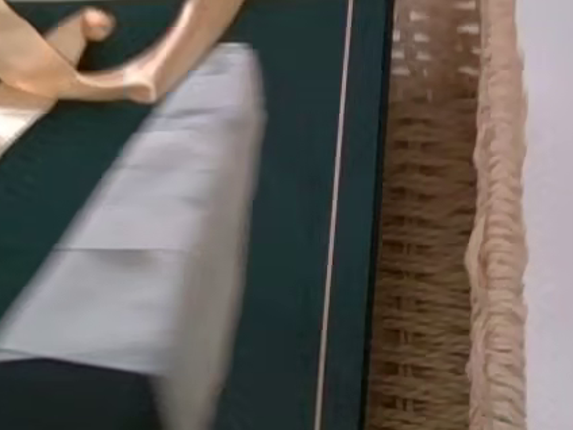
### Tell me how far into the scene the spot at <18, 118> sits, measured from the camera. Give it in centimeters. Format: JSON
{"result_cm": 28.0}

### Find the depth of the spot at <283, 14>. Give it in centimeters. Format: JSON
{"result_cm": 26.4}

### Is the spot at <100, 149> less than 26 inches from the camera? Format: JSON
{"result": true}

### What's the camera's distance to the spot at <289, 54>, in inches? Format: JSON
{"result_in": 10.2}

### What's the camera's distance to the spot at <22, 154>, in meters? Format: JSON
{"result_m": 0.277}

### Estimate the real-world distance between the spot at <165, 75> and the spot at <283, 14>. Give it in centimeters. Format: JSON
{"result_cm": 4.0}

